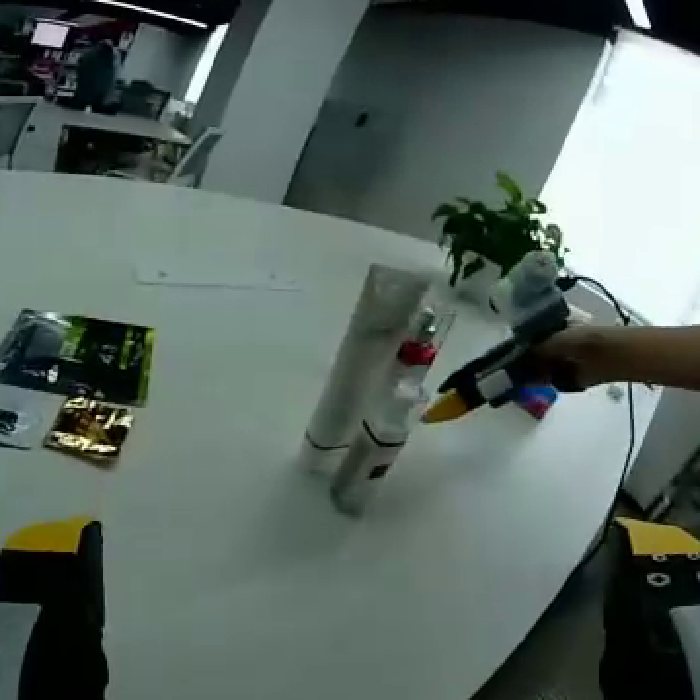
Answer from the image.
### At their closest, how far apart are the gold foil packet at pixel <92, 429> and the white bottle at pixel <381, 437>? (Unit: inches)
6.6

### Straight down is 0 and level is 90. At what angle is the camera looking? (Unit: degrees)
64

